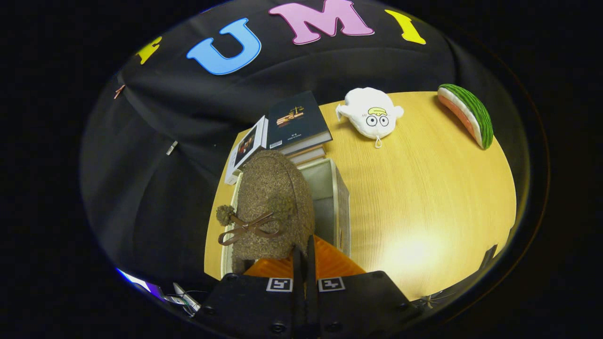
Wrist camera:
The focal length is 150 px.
How far is the wooden table near (424, 197) from where the picture was taken? Roughly is fine.
29 centimetres

How far is the white plush toy near (372, 115) from where the picture was taken? Roughly is fine.
35 centimetres

How far is the brown bow near (249, 228) from where the picture was taken? Roughly is fine.
11 centimetres

How far is the brown fuzzy shoe near (273, 197) from where the picture was taken? Roughly is fine.
13 centimetres

How far is the spot at pixel (306, 86) from where the picture was taken? Roughly is fine.
61 centimetres

How far is the spot at pixel (316, 264) from where the picture was taken? Roughly is fine.
9 centimetres

